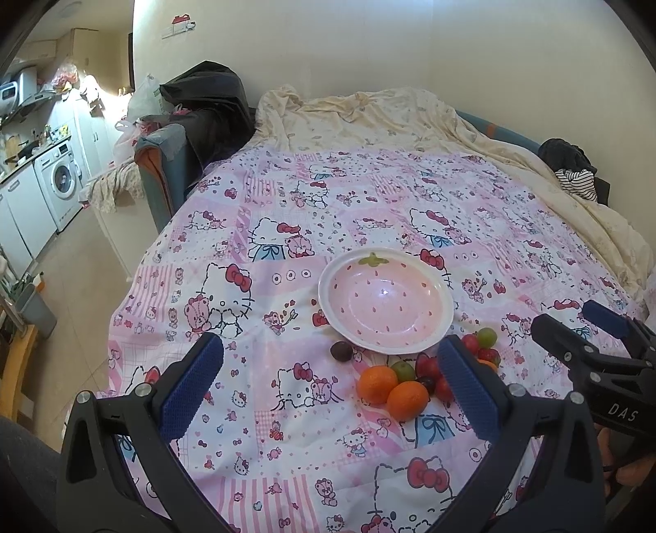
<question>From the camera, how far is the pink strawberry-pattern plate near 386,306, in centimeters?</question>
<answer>36.6</answer>
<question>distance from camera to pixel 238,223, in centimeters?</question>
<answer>44.0</answer>
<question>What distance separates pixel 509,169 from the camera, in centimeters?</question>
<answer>79.4</answer>
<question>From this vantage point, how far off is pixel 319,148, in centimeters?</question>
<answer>94.8</answer>
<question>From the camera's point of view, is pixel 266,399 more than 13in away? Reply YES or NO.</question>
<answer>NO.</answer>
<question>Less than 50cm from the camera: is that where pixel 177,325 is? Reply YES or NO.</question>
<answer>YES.</answer>
